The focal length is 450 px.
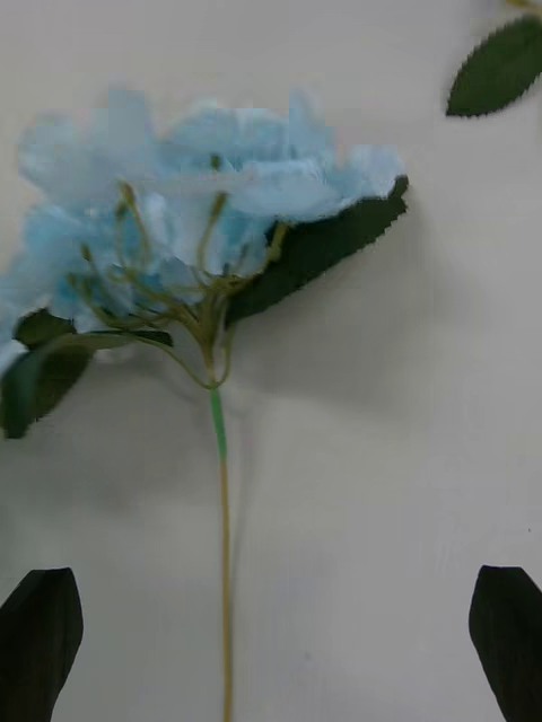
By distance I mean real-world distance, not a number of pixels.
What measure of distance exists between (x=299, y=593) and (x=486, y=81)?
0.251 m

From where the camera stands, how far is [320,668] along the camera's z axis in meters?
0.197

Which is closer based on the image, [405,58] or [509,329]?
[509,329]

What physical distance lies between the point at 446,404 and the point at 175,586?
161 millimetres

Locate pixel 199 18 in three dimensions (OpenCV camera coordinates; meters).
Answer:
(-0.041, -0.211, 0.269)

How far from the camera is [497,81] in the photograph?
0.653 ft

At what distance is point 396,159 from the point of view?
21.5 centimetres

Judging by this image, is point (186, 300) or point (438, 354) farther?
point (186, 300)

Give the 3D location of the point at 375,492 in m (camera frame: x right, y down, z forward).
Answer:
(0.050, 0.059, 0.200)

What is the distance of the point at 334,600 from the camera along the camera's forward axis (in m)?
0.199

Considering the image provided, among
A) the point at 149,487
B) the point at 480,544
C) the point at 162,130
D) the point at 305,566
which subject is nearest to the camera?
the point at 480,544

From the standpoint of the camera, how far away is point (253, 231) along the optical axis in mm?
207

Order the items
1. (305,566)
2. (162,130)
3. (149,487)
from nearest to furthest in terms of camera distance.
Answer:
(305,566), (149,487), (162,130)

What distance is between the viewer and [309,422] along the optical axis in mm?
214

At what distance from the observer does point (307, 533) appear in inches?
8.17

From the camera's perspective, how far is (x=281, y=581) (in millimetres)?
208

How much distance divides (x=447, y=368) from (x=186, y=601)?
0.171 m

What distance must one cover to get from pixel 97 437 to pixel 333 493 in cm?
13.7

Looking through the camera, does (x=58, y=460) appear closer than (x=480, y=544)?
No

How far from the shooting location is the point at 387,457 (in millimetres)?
200

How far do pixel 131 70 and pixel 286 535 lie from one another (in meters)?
0.295

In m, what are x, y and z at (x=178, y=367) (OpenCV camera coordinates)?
(-0.047, 0.003, 0.242)

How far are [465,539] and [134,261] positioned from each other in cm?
19.7
